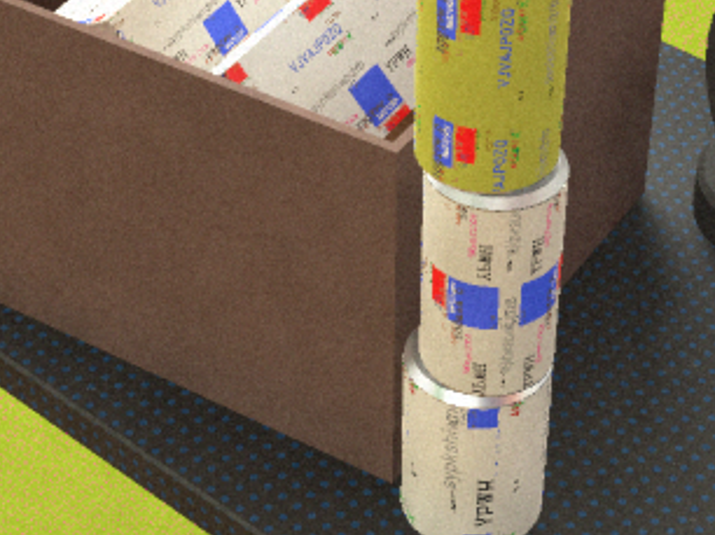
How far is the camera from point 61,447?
2.074 metres

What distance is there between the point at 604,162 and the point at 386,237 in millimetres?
255

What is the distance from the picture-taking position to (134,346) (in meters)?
1.133

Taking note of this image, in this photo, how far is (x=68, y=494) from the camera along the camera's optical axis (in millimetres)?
2024

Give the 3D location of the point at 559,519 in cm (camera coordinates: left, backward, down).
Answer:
(-10.6, -105.0, 13.2)

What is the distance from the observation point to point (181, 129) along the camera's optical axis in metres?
1.006

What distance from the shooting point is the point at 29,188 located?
1.105m

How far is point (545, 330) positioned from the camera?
946 millimetres

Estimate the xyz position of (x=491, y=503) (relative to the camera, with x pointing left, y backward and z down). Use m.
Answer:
(-0.067, -1.007, 0.118)

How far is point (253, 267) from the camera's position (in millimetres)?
1035

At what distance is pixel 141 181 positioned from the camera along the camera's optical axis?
1.047m
